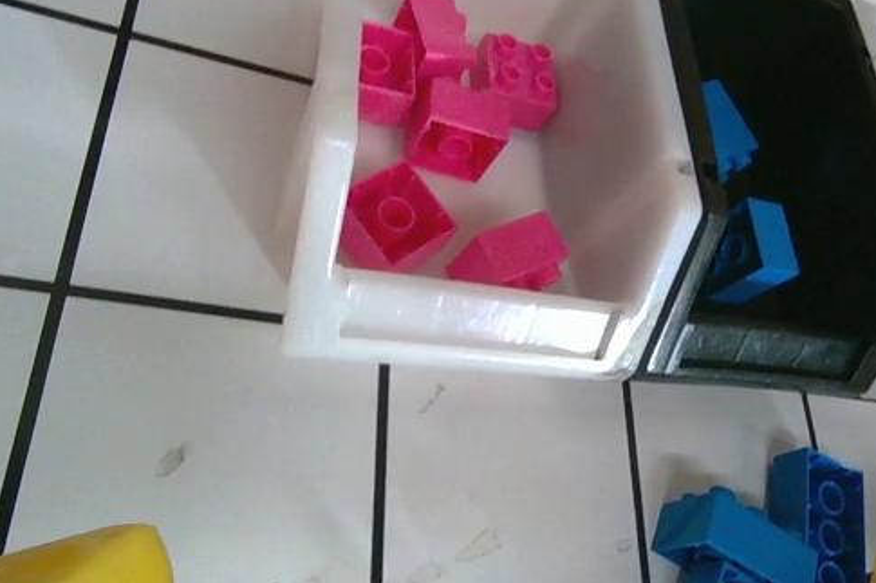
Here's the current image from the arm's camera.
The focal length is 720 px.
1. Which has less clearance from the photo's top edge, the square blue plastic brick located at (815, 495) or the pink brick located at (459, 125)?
The pink brick.
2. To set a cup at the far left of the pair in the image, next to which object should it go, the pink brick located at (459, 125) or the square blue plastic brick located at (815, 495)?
The pink brick.
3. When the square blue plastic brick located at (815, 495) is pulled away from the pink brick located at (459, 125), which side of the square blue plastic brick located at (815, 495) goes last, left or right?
Left.
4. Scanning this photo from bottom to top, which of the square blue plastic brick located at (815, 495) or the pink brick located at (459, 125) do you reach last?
The pink brick.
